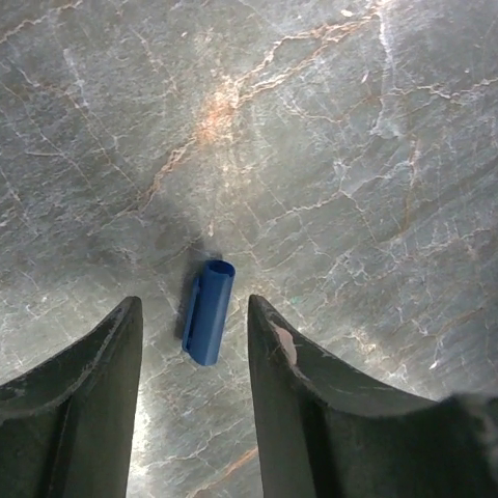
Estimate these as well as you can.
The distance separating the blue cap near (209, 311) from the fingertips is 0.016 m.
